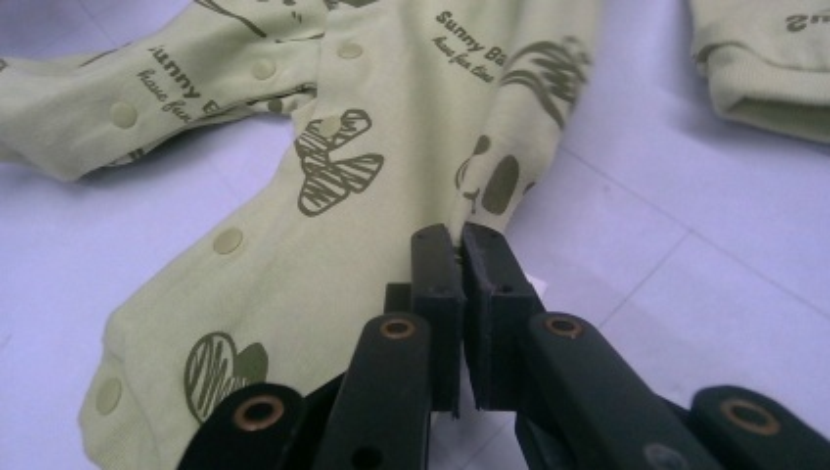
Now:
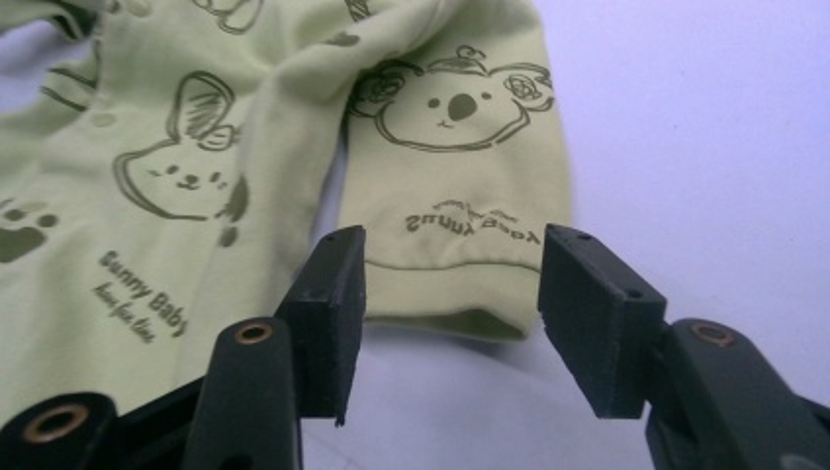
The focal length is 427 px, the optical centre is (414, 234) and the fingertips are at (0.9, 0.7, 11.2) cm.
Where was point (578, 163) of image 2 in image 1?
out of view
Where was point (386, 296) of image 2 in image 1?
[766, 84]
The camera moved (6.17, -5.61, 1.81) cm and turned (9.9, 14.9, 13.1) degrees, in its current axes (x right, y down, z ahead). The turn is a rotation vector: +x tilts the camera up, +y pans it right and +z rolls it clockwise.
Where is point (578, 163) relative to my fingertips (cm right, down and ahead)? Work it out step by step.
Same point in image 1: out of view, so can't triangulate
Depth: about 17.5 cm
Right of the camera = (x - centre x) * depth / focal length = (578 - 414) * 17.5 / 427 = 6.7 cm
Down from the camera = (y - centre y) * depth / focal length = (163 - 234) * 17.5 / 427 = -2.9 cm
From the fingertips = (right, down, depth) - fingertips = (6.7, -2.9, 17.5) - (0.9, 0.7, 11.2) = (5.8, -3.6, 6.3) cm
Between the fingers? no
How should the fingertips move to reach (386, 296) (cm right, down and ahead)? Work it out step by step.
Same point in image 1: (766, 84)
Lens distortion: small
With the camera's turn undone = (766, 84) rotated by (-9.9, -14.9, -13.1) degrees = (573, 128)
Parallax in x = 573 - 386 = 187 px
Pixels from centre = 573 - 414 = 159 px
Depth = (focal length * move right - pixels from centre * move ahead) / parallax = (427 * 6.17 - 159 * 1.81) / 187 = (2634.59 - 287.79) / 187 = 2346.8 / 187 = 12.5 cm
Right of the camera = (x - centre x) * depth / focal length = (386 - 414) * 12.5 / 427 = -0.8 cm
Down from the camera = (y - centre y) * depth / focal length = (296 - 234) * 12.5 / 427 = 1.8 cm
From the fingertips = (right, down, depth) - fingertips = (-0.8, 1.8, 12.5) - (0.9, 0.7, 11.2) = (-1.7, 1.1, 1.3) cm
Between the fingers? maybe
